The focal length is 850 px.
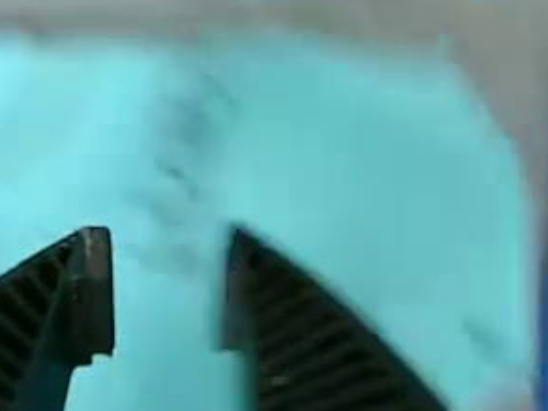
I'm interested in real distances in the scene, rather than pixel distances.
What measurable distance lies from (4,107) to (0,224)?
2.9 centimetres

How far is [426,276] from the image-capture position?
0.753 ft

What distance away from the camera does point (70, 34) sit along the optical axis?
0.670 ft

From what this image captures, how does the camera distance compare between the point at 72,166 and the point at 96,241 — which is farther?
the point at 72,166

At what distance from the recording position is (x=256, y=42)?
0.718 ft

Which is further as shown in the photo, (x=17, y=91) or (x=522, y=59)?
(x=522, y=59)

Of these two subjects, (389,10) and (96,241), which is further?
(389,10)

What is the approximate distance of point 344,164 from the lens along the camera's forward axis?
0.219 meters

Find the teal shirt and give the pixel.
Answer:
(132,143)

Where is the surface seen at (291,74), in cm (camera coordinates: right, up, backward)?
(0.5, 3.3, -21.6)

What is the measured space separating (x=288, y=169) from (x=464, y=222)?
0.163 feet

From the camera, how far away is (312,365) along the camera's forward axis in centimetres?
10.2

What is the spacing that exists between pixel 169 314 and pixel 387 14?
0.097 m

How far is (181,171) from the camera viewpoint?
21.0 cm

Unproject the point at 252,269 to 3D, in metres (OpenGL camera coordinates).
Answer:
(-0.003, -0.009, -0.121)

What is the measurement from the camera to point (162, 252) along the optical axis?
21.1 centimetres

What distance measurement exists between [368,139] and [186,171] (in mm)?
47

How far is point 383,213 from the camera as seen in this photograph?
22.3 cm
